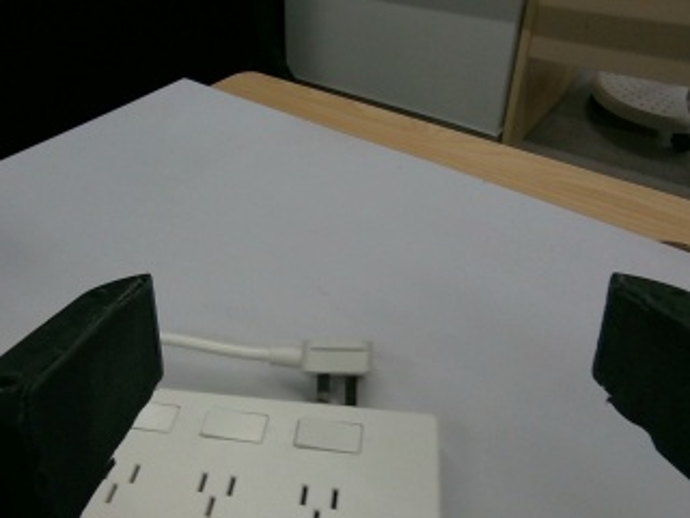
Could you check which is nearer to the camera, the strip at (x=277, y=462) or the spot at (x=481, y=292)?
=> the strip at (x=277, y=462)
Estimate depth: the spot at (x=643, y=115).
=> 59.8 inches
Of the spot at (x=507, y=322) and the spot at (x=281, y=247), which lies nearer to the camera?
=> the spot at (x=507, y=322)
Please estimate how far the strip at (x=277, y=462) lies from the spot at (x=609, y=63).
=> 55.2 inches
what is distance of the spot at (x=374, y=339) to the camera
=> 10.8 inches
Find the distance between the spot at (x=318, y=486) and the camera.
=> 7.6 inches
